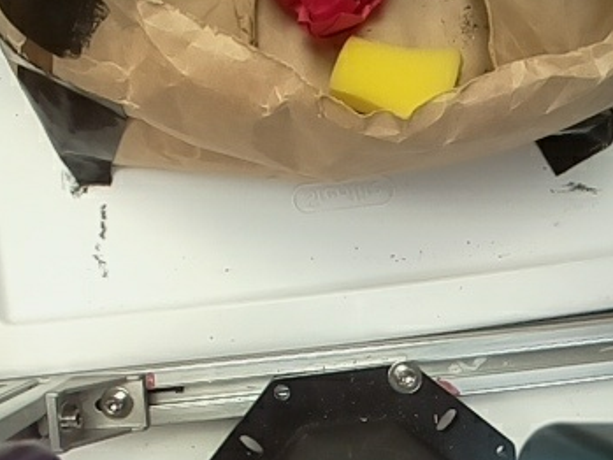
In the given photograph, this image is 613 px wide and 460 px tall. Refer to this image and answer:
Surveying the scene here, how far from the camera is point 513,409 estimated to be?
291 mm

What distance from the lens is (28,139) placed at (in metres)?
0.29

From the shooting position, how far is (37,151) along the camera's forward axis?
288 millimetres

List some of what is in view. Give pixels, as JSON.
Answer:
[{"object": "white counter", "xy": [447, 251]}]

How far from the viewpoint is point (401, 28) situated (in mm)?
291
